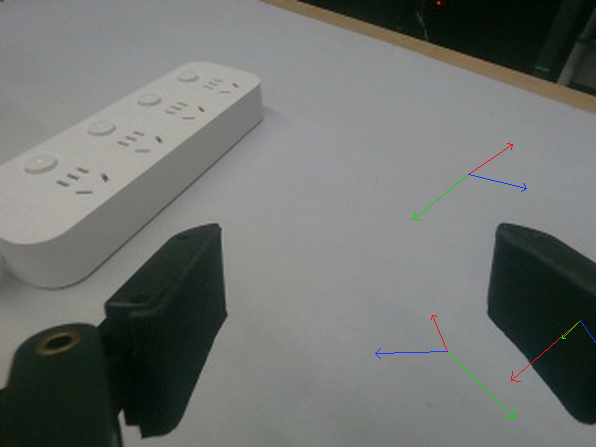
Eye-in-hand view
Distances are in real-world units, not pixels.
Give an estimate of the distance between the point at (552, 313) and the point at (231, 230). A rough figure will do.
18 centimetres
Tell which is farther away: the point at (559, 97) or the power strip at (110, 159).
the point at (559, 97)
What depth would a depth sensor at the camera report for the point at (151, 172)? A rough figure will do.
22 centimetres
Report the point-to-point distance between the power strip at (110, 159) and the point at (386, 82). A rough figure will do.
27 centimetres
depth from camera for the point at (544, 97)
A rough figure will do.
39 centimetres
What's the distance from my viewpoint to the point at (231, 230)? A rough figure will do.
23 centimetres
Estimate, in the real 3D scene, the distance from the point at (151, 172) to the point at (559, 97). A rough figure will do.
39 centimetres
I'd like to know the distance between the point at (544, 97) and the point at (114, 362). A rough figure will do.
45 centimetres
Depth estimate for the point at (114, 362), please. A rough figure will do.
7 centimetres
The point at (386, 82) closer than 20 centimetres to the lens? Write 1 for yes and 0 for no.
0
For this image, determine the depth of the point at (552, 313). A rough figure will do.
7 centimetres
